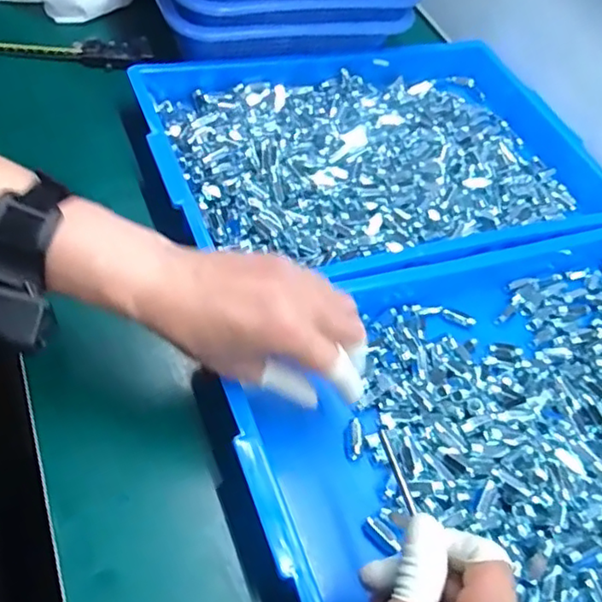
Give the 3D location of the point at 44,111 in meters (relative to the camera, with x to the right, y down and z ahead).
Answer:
(-0.274, -0.202, 0.633)

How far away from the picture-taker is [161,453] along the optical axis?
39.2cm

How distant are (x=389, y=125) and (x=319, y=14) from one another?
127mm

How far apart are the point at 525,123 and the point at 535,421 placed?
1.285ft

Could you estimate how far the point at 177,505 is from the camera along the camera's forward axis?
377mm

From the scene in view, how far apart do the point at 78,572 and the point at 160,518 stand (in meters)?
0.06

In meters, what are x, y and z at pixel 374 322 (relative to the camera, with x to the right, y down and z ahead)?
(0.059, 0.018, 0.491)

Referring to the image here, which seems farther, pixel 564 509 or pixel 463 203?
pixel 463 203

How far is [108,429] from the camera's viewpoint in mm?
393

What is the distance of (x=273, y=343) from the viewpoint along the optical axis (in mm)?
345

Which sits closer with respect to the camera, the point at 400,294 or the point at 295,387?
the point at 295,387

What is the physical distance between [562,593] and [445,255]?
0.845 feet

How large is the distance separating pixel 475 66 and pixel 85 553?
0.66 meters

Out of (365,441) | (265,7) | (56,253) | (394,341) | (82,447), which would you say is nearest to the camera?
(56,253)

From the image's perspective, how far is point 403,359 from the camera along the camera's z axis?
1.500 feet

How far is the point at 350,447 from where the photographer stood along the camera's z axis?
0.42m

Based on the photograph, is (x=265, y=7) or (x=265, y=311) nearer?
(x=265, y=311)

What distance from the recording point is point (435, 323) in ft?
1.65

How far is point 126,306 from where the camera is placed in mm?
342

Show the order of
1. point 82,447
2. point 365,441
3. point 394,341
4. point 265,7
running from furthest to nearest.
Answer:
point 265,7, point 394,341, point 365,441, point 82,447

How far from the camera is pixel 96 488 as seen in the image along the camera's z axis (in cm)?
37.4

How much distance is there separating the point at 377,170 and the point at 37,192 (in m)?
0.33

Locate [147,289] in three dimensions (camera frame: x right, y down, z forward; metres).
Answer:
(-0.089, -0.007, 0.341)
